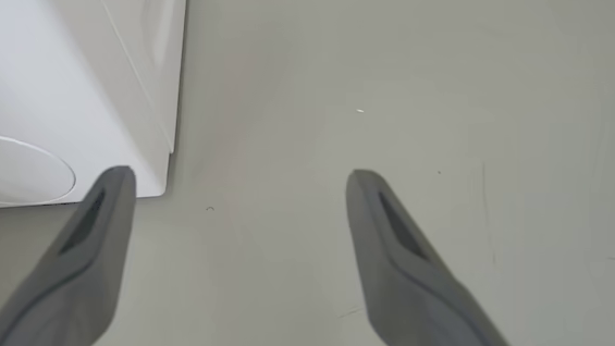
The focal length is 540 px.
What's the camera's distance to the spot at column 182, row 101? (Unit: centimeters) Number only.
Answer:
45.4
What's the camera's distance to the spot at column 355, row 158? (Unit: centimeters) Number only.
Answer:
42.2
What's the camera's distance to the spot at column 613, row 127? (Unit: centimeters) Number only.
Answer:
42.0
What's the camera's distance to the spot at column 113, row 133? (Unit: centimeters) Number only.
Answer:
31.2
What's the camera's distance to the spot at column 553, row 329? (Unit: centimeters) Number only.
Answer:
36.2
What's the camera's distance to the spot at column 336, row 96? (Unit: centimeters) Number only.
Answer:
45.0
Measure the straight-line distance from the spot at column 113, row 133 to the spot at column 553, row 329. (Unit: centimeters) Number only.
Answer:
29.3
